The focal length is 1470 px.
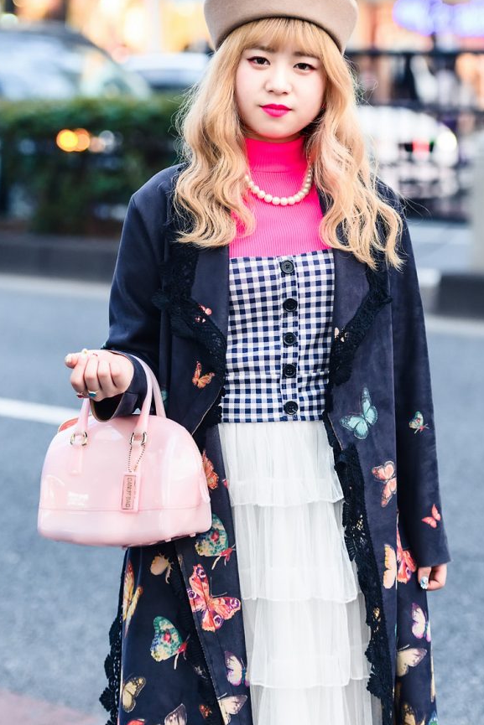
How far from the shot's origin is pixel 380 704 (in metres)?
2.67

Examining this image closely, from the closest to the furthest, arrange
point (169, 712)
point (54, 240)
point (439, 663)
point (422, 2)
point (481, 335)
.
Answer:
point (169, 712)
point (439, 663)
point (481, 335)
point (54, 240)
point (422, 2)

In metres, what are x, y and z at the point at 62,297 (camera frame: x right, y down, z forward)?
(-1.47, -0.53, 12.07)

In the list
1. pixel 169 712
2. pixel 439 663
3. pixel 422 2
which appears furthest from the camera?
pixel 422 2

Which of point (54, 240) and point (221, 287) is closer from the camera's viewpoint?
point (221, 287)

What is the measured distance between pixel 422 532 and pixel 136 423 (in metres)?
0.59

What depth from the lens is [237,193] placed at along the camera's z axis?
2.61m

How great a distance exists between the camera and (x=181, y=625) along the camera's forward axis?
102 inches

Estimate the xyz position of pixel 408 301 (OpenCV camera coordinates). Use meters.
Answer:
(0.31, -0.11, 2.74)

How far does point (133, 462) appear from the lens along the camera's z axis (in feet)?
8.16

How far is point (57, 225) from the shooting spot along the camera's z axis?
44.8 feet

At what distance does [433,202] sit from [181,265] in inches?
441

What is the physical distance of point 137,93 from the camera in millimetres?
15321

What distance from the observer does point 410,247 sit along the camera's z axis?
2.78m

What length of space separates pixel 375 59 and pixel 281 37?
1158 cm

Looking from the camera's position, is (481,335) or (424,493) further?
(481,335)

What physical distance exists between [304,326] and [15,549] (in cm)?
331

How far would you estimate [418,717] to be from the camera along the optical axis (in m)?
2.67

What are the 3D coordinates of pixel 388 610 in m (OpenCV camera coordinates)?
(0.26, 0.45, 2.63)

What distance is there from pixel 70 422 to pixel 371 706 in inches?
29.8

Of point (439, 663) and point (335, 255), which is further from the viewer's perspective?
point (439, 663)

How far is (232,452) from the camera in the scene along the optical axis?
8.57ft

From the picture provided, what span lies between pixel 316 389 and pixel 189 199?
41 cm
